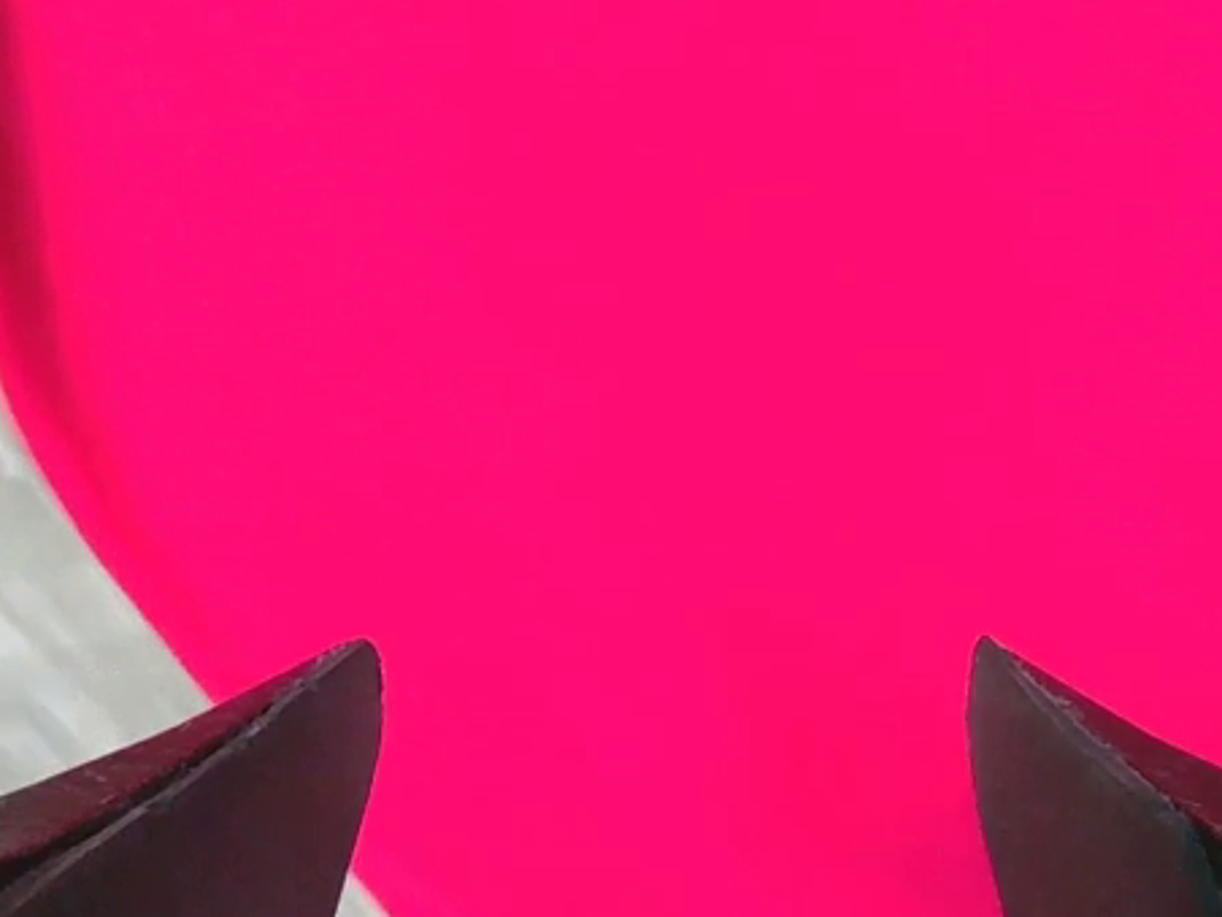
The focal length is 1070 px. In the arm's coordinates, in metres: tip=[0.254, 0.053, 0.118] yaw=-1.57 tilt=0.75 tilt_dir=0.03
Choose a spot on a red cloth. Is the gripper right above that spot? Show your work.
Red cloth: at (674, 315)
Where the gripper would land: (696, 562)
Error right in the picture ≈ -0.005 m
Error up in the picture ≈ 0.057 m
Picture right, in the arm's axes = (cos(yaw), sin(yaw)) = (cos(-1.57), sin(-1.57)) = (0.001, -1.000)
Picture up, in the arm's axes = (-sin(yaw), cos(yaw)) = (1.000, 0.001)
Move = error right × picture right + error up × picture up = -0.005 × (0.001, -1.000) + 0.057 × (1.000, 0.001) = (0.057, 0.005) m
Goal = tip + move = (0.254, 0.053) + (0.057, 0.005) = (0.311, 0.058) m
Length of the move = √(0.057² + 0.005²) = 0.057 m
Lined up (within 0.02 m)? 0.057 ≥ 0.02, so no
